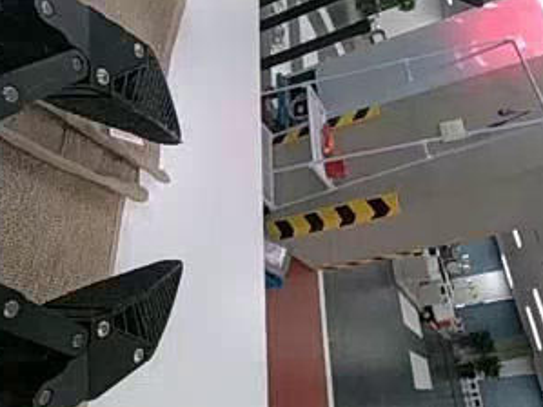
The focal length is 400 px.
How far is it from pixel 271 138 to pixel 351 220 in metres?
0.806

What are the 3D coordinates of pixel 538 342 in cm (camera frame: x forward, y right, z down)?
(958.3, 704.3, 369.1)

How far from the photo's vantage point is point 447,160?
1.995m

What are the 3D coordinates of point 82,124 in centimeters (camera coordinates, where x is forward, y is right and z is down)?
(27.3, -12.2, -5.2)

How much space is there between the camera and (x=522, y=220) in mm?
2265

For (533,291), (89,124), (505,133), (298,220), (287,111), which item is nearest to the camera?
(89,124)

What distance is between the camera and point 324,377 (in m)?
2.747

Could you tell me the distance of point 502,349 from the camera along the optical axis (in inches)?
454.78

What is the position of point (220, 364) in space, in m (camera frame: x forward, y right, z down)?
(0.361, -0.044, 0.144)

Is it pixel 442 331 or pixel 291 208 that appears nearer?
pixel 291 208

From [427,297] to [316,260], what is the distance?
6.217m

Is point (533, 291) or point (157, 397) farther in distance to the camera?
point (533, 291)

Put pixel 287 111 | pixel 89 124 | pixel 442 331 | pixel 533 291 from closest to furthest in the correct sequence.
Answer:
pixel 89 124 < pixel 287 111 < pixel 533 291 < pixel 442 331

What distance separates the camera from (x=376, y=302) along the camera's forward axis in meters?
4.760

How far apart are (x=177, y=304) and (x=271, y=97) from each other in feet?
8.598

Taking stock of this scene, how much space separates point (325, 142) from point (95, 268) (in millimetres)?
1955

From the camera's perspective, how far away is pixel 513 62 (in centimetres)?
206.1

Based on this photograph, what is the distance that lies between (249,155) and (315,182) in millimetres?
1840

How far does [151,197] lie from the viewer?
0.338 metres

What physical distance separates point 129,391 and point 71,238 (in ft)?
0.352

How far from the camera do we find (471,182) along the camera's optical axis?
189.2cm

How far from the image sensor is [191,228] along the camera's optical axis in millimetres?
373

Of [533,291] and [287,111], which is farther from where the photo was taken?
[533,291]
